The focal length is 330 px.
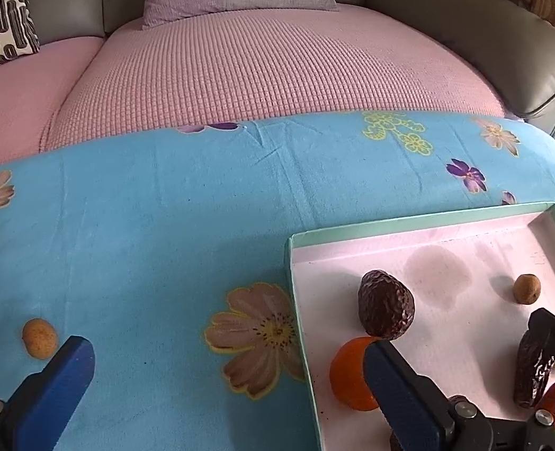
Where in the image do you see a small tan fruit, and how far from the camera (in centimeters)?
[40, 337], 14.9 centimeters

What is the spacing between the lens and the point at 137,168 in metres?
0.257

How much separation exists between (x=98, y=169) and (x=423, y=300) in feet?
0.924

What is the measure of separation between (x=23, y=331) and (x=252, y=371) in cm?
14.6

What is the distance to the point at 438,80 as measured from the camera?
1.363ft

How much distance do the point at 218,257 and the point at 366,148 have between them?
0.570 ft

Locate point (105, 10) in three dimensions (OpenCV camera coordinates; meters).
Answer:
(-0.409, -0.564, 0.611)

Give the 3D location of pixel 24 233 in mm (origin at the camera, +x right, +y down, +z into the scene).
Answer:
(-207, 3, 209)

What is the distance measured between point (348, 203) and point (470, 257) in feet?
0.357

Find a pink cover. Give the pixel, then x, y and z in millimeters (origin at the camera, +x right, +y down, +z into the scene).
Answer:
(274, 65), at (2, -205, 384)

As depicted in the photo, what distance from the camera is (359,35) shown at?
47.9 cm

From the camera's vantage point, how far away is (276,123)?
31.0cm

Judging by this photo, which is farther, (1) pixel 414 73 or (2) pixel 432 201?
(1) pixel 414 73

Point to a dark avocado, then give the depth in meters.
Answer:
[386,304], 0.164 meters

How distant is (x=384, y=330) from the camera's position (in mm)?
164

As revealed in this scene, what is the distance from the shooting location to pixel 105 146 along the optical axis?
273 millimetres

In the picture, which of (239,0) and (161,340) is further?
(239,0)

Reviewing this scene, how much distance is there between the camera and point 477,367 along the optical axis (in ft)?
0.560

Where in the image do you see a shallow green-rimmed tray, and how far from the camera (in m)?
[422, 226], 0.214 m

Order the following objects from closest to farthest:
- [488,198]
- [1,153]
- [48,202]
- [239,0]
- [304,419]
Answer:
1. [304,419]
2. [48,202]
3. [488,198]
4. [1,153]
5. [239,0]

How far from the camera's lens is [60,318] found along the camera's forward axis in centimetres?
17.3
